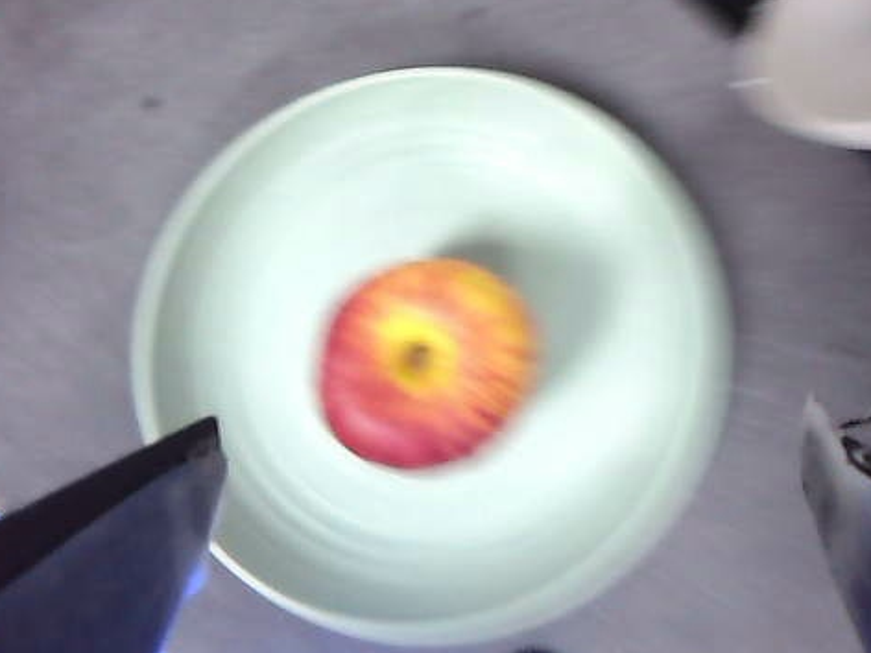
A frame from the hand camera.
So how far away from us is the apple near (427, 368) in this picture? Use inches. Approx. 9.6 in.
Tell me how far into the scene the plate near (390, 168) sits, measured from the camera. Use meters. Approx. 0.301 m.
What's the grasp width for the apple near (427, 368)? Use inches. Approx. 2.6 in.
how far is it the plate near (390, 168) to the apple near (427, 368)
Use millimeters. Approx. 90 mm.
